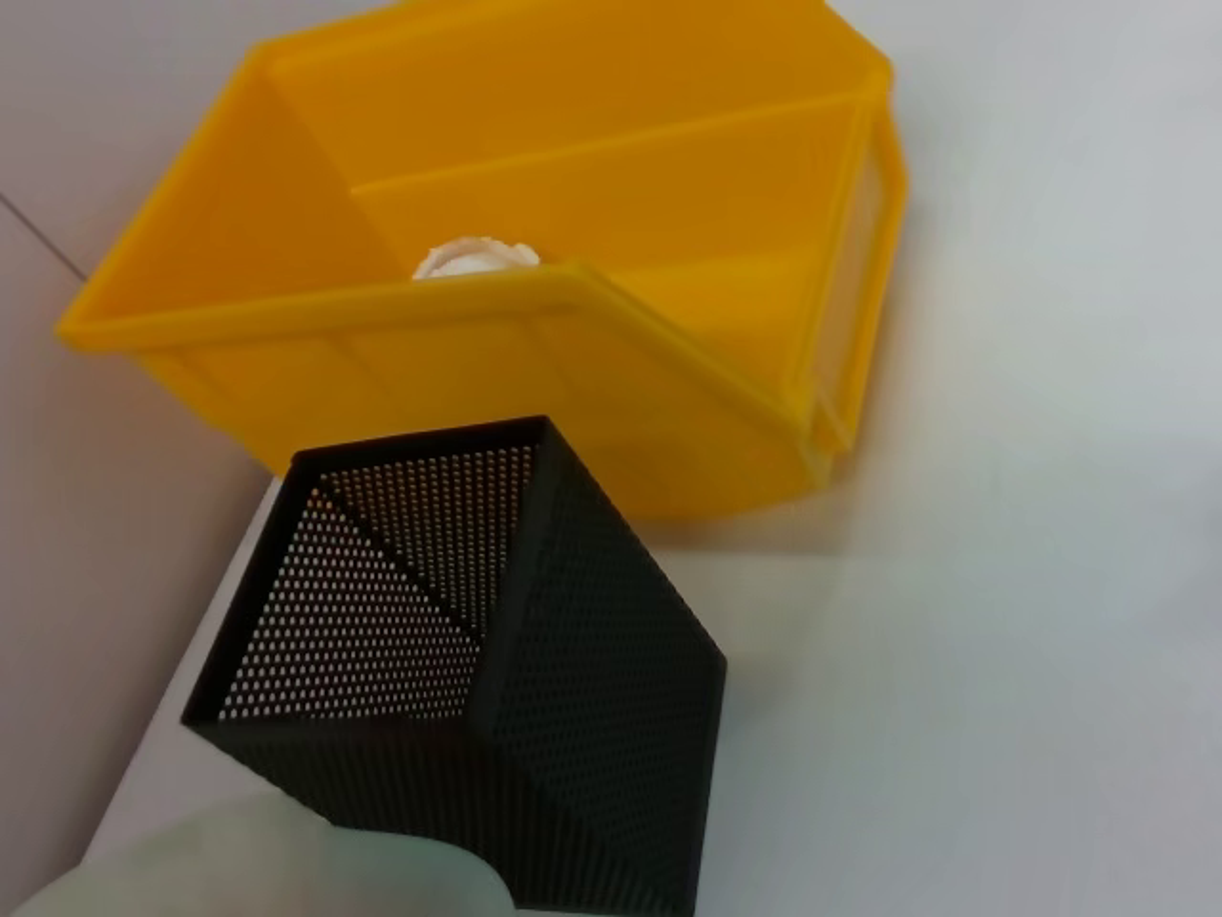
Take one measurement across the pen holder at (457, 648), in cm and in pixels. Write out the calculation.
Actual span ≈ 12.7 cm
Opposite edges: (259, 542), (715, 743)
Span in the image = √((715 − 259)² + (743 − 542)²) = 498 px
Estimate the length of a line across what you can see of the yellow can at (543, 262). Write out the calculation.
Actual span ≈ 24.1 cm
Opposite edges: (102, 262), (892, 262)
Span in the image = 892 − 102 = 790 px
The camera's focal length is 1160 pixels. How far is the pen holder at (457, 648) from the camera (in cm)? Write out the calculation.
Distance from the camera = focal length × actual span / span in the image = 1160 × 12.7 / 498 = 29.6 cm
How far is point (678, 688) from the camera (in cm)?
29.1
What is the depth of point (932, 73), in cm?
44.6
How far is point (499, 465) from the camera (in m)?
0.265
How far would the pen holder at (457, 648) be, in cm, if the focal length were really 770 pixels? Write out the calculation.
Distance from the camera = focal length × actual span / span in the image = 770 × 12.7 / 498 = 19.6 cm
